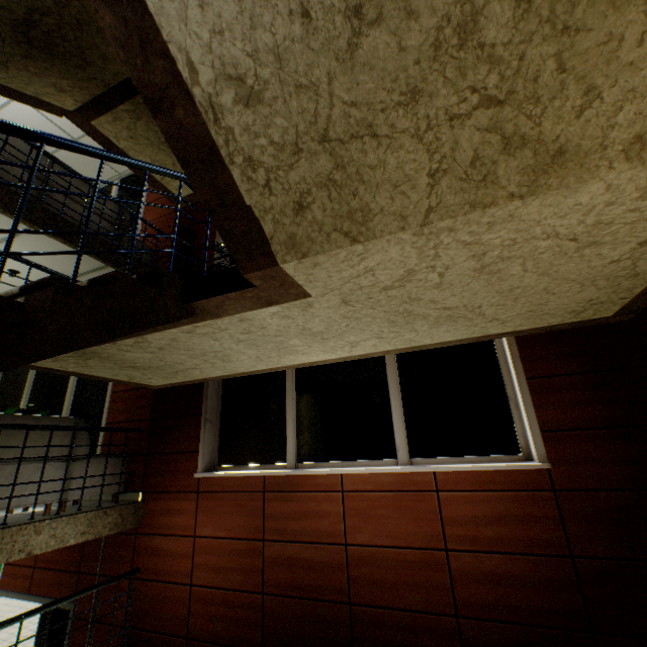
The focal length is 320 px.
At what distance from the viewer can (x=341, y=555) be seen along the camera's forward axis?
3379mm

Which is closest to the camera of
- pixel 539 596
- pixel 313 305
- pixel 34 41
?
pixel 313 305

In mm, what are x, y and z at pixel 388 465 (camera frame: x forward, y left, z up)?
(3621, -730, -1590)

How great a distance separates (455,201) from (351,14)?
0.81m

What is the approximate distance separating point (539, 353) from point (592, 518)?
4.76ft

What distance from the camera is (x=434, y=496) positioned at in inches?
127

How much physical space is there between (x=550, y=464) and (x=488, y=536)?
865 millimetres

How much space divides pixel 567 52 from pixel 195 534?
17.3ft

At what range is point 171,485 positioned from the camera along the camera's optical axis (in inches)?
174

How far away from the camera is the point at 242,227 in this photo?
174 cm

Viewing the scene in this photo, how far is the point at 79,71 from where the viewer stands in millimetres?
3754

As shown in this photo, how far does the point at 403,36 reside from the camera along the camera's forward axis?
117 cm

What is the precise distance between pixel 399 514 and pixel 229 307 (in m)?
2.69

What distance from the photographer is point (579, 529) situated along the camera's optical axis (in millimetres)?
2754

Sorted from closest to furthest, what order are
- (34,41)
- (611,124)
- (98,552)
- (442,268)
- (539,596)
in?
(611,124)
(442,268)
(539,596)
(34,41)
(98,552)

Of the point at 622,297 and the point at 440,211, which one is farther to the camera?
the point at 622,297

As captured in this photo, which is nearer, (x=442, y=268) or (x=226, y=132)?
(x=226, y=132)

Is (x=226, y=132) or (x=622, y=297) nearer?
(x=226, y=132)

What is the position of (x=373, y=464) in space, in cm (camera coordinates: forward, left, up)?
(369, -57, -161)

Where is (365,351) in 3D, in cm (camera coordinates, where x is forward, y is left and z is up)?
(365, -47, -31)

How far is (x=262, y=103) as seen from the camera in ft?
4.48

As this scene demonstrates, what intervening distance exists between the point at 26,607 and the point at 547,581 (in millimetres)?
16666

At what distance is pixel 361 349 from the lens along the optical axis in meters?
3.56
